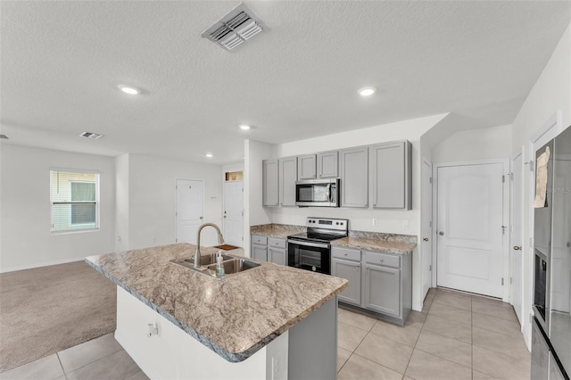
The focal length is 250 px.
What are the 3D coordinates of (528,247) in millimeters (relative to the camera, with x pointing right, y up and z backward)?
(2355, -557, -2443)

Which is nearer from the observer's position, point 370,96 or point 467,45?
point 467,45

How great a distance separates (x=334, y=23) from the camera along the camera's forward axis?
4.89ft

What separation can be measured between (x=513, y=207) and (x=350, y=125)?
2.43 meters

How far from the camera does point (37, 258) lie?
5.18 meters

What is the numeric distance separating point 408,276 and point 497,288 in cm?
163

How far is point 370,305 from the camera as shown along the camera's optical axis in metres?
3.11

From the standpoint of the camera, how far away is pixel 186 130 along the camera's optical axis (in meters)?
3.90

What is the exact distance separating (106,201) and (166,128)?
12.2 ft

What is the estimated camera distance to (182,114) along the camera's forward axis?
3.15m

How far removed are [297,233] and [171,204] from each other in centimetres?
388

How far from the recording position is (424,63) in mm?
1927

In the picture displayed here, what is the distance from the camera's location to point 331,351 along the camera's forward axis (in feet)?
5.65

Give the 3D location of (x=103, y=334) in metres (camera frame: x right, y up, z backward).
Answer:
(-1.95, -1.56, -2.71)

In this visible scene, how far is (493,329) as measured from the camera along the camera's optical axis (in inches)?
110

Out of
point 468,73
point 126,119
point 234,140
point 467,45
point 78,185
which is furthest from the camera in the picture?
point 78,185

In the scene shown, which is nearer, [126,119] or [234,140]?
[126,119]

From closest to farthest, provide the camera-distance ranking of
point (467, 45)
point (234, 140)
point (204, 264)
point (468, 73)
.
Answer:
point (467, 45)
point (468, 73)
point (204, 264)
point (234, 140)

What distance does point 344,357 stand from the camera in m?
2.35

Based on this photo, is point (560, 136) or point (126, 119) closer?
point (560, 136)

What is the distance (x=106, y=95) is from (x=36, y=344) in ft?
8.54

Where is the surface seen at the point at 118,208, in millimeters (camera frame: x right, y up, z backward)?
(-4081, -446, -6152)

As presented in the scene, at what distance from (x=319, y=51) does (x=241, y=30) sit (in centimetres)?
57
